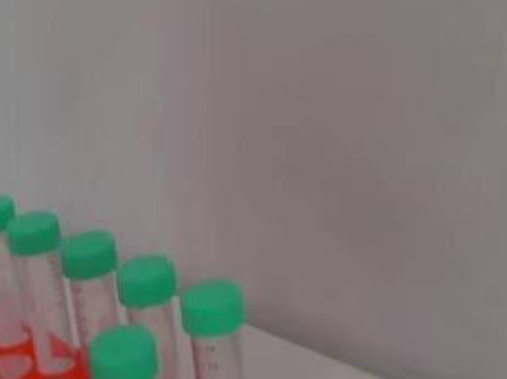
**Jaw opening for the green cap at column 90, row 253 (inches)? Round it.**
1 inch

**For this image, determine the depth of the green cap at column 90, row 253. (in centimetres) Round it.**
42 centimetres

